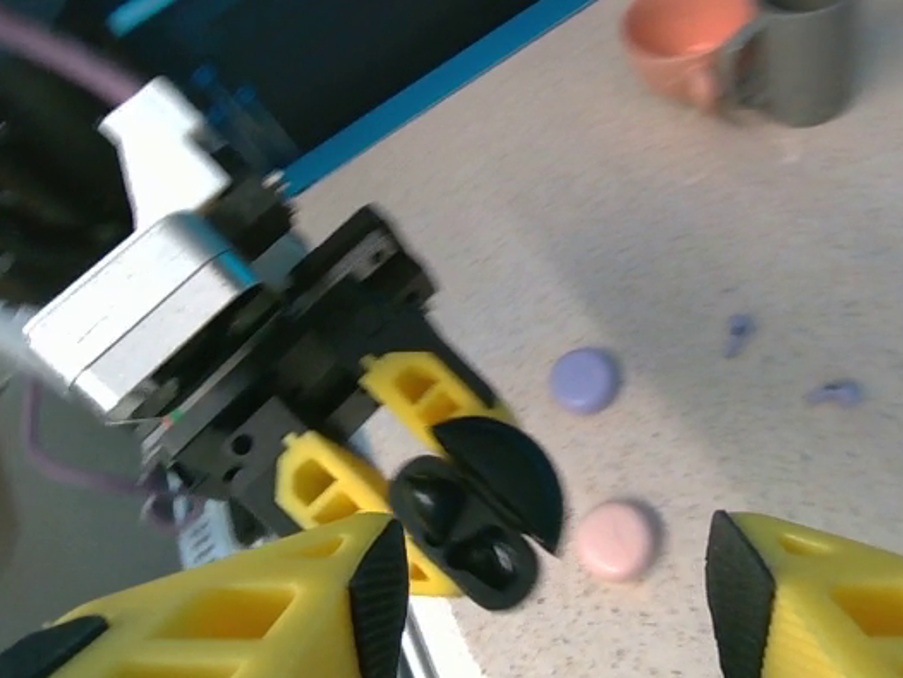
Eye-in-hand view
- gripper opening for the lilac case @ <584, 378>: 0.051 meters
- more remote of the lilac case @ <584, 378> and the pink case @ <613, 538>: The lilac case
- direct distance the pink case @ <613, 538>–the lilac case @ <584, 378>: 0.114 meters
